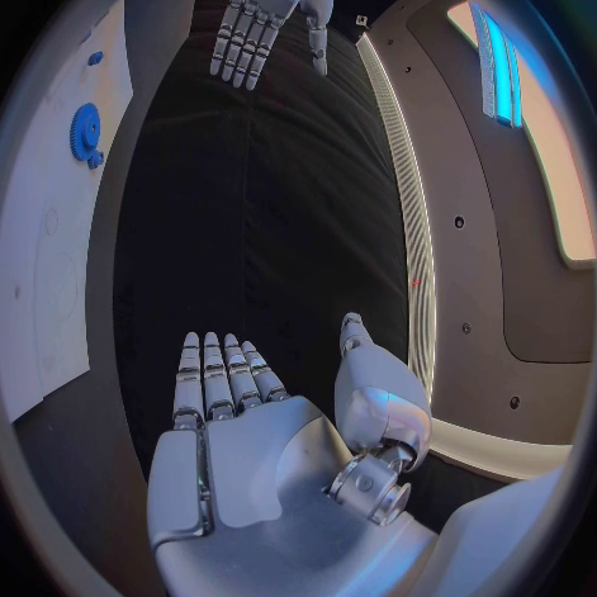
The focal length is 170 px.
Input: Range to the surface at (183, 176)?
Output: approximately 502 mm
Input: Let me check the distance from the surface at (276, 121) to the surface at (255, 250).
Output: approximately 588 mm
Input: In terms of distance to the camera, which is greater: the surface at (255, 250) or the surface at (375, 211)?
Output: the surface at (375, 211)
